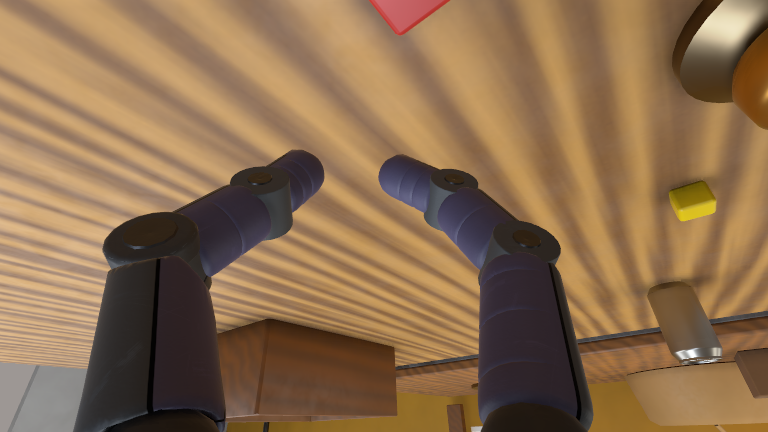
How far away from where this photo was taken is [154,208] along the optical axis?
1.255 feet

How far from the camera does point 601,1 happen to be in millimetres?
209

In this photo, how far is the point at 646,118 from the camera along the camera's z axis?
0.956ft

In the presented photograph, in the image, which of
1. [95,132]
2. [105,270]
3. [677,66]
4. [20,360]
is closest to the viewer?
[677,66]

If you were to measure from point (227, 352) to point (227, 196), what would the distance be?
2.684 feet

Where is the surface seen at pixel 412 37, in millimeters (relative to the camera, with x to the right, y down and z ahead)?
(18, -112, 225)

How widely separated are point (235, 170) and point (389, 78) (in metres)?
0.172

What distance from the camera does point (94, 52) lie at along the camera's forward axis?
0.744ft

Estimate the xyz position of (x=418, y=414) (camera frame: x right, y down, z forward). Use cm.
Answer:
(25.3, 145.7, 262.5)

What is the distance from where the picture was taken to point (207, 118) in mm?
277

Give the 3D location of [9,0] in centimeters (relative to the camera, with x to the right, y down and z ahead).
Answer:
(-20.8, -12.0, 19.8)

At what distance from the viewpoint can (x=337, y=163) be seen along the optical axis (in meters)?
0.328

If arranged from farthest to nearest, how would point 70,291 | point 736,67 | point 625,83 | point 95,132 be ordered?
point 70,291, point 95,132, point 625,83, point 736,67

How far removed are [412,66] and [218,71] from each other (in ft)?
0.430

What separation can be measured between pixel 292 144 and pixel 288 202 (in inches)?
8.14

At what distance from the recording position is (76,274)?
0.527 meters

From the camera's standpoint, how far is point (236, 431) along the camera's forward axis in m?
3.785

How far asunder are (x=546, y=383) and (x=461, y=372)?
1460 mm

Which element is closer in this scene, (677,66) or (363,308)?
(677,66)

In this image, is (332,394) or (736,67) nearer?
(736,67)

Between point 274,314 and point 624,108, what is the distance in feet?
2.225

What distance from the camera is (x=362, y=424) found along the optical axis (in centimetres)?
288.2

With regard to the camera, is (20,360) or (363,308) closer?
(363,308)
